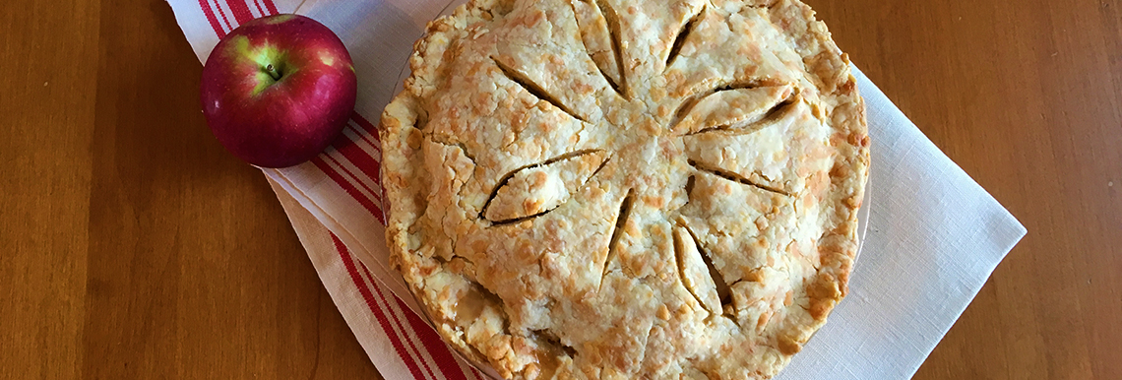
will need to grip the red apple, how wide is it
Use a full sentence. Answer: The span of the red apple from edge to edge is 76 mm.
What is the depth value of the red apple? Use a full sentence. Answer: The z-distance from the camera to the red apple is 380 mm.
